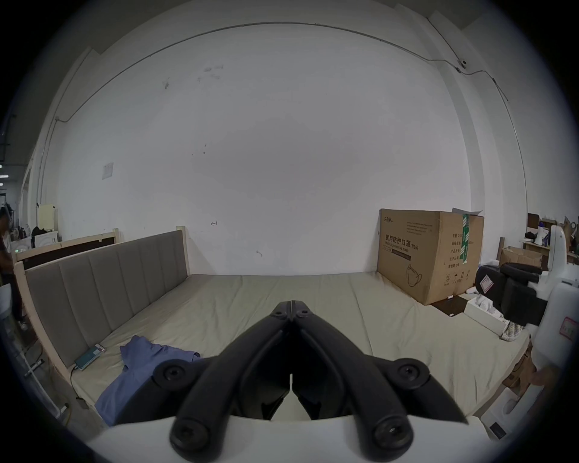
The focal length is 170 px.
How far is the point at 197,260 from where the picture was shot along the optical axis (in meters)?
1.20

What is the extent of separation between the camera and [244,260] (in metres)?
1.21

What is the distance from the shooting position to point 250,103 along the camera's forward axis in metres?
1.06

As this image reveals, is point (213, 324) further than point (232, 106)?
No

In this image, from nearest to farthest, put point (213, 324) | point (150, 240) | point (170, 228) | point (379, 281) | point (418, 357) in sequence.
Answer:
point (418, 357)
point (213, 324)
point (150, 240)
point (379, 281)
point (170, 228)

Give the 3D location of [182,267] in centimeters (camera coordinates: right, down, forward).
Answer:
(-77.4, 25.6, 107.5)

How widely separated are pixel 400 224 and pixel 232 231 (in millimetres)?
1143

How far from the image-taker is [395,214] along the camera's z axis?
3.322 ft

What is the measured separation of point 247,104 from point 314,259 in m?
1.30

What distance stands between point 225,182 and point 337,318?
1.10 metres

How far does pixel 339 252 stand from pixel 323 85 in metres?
1.38

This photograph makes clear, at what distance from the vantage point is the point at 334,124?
1.11 m

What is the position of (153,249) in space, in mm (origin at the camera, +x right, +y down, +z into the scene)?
(-773, 96, 777)

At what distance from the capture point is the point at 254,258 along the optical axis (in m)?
1.21

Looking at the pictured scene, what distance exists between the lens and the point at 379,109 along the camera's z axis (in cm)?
108.8

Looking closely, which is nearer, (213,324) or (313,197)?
(213,324)

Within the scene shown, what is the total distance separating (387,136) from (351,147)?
375 mm

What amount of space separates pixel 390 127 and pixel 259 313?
1.65 m

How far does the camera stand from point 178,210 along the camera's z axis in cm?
114.4

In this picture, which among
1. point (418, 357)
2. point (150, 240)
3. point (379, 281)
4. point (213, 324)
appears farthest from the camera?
point (379, 281)

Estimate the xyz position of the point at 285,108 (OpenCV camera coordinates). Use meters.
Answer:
(-0.033, -0.940, 1.082)

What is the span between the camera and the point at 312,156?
3.740 ft
